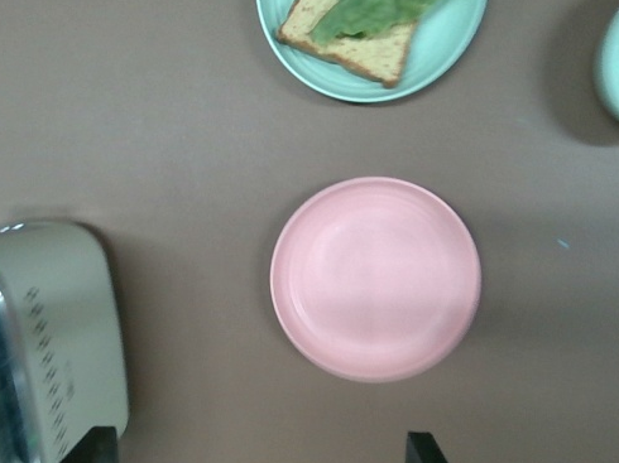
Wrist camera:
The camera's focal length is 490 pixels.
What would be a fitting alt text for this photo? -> A robot gripper's overhead view of plates, bread with a green leaf, and a pale appliance on a grey-brown surface.
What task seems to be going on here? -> Making a sandwich
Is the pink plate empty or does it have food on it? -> Empty
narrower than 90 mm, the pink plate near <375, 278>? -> no
